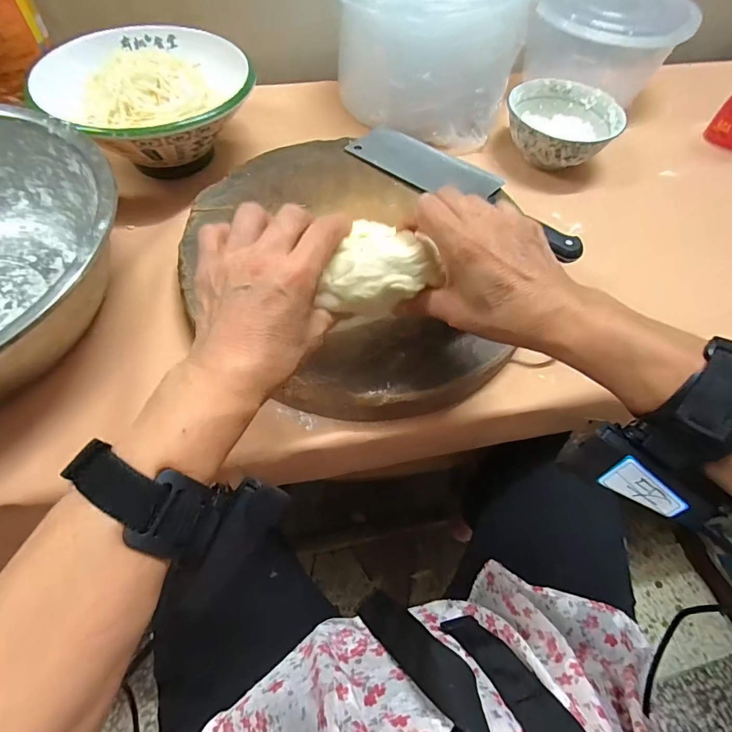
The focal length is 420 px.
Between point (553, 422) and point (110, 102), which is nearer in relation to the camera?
point (553, 422)

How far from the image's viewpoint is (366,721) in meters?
0.264

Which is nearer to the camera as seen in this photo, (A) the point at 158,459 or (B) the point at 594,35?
(A) the point at 158,459

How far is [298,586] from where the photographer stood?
0.438 metres

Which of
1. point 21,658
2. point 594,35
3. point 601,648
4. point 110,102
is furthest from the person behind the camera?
point 594,35

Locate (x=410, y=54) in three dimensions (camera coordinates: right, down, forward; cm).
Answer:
(5.4, -37.9, 50.7)

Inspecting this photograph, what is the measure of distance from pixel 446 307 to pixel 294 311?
10.6 cm

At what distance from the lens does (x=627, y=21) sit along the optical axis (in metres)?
0.588

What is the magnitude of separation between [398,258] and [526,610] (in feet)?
1.020

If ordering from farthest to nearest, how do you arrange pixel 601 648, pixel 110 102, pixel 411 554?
pixel 411 554
pixel 110 102
pixel 601 648

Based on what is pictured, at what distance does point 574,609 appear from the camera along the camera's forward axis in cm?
38.8

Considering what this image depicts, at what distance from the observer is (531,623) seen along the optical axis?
349 mm

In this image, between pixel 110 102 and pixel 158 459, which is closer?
pixel 158 459

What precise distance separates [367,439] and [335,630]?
0.161 m

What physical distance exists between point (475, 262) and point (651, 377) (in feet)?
0.368

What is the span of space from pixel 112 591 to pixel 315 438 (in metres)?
0.199

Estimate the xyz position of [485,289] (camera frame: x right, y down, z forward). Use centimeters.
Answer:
(7.2, -4.6, 25.3)

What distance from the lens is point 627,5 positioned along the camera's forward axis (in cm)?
58.5

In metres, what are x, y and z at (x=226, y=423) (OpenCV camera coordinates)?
(-0.073, 0.030, 0.217)

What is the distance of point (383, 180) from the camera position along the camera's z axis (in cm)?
47.8

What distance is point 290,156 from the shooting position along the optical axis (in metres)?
0.491

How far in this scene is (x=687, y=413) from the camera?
20.2 centimetres

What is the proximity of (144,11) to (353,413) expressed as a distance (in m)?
0.699
